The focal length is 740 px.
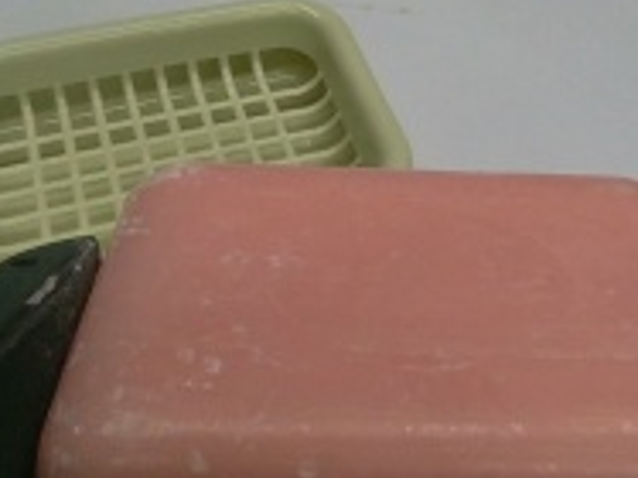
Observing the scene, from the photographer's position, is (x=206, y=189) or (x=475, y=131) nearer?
(x=206, y=189)

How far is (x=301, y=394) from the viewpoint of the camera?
0.233 feet

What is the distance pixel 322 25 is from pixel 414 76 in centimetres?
4.8

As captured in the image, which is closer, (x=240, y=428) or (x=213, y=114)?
(x=240, y=428)

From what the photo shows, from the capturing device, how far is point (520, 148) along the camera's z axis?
9.38 inches

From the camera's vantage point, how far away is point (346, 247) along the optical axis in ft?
0.280

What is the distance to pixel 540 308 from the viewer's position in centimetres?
7.9

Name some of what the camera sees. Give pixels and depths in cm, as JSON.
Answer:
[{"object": "pale green soap dish", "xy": [151, 124], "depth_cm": 21.4}]

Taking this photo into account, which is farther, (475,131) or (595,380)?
(475,131)

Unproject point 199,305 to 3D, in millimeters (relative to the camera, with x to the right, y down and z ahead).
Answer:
(-13, 7, 79)

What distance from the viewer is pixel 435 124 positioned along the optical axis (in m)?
0.242

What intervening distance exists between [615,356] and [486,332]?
13mm

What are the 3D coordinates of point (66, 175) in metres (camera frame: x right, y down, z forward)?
(-0.070, -0.017, 0.205)

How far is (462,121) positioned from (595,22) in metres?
0.078

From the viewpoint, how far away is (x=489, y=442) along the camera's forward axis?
0.223 feet

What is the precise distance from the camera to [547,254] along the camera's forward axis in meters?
0.086

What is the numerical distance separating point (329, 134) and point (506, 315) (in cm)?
14.3

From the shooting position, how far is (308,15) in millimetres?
221
